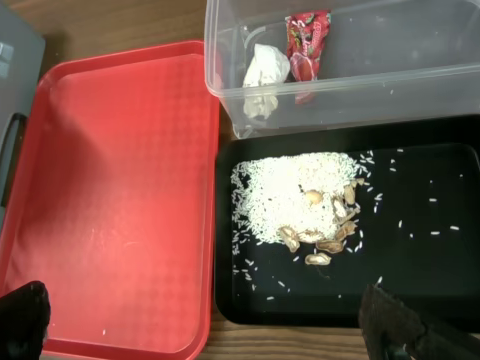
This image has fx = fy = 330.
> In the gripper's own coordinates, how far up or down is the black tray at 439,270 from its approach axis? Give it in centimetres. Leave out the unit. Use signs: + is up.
-12.9
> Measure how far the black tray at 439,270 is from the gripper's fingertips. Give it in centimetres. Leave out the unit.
30.1
